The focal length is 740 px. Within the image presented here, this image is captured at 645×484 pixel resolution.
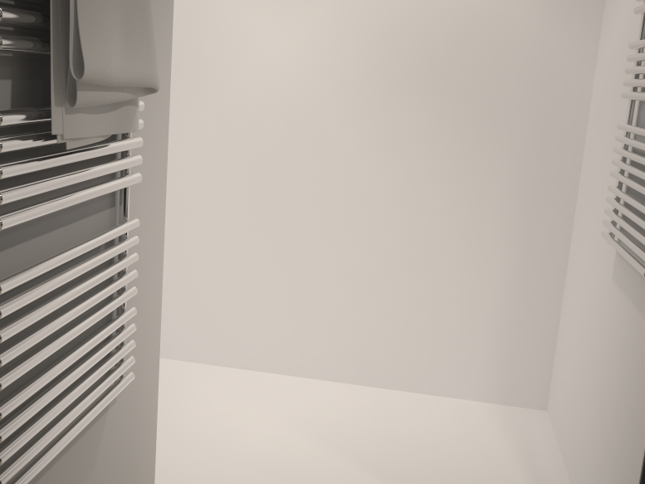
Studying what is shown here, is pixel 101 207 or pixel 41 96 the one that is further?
pixel 101 207

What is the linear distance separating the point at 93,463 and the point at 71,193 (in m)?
0.60

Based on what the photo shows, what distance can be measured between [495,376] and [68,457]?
2.03 m

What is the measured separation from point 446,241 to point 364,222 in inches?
13.2

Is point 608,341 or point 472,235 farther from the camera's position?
point 472,235

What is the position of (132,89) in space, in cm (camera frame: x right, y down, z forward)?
(-32, -25, 121)

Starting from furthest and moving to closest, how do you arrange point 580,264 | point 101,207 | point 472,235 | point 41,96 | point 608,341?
point 472,235 → point 580,264 → point 608,341 → point 101,207 → point 41,96

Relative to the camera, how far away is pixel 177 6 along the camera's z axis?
289 cm

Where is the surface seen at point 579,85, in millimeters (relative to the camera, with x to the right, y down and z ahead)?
(964, -588, 2726)

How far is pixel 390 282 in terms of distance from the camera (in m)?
3.00

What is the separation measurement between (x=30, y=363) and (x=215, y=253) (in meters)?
2.00

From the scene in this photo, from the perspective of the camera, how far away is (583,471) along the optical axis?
2.34 m

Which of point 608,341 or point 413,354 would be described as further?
point 413,354

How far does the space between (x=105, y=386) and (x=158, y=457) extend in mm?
1168

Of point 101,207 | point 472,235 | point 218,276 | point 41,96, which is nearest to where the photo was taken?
point 41,96

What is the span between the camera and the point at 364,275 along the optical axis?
119 inches

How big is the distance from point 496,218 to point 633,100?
896mm

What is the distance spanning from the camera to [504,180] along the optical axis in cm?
285

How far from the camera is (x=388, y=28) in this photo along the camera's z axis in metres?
2.79

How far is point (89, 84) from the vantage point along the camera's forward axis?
1.07 metres

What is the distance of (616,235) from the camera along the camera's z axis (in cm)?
201

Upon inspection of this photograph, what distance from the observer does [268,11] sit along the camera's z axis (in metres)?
2.84

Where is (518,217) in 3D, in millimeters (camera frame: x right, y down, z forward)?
(765, -98, 2869)
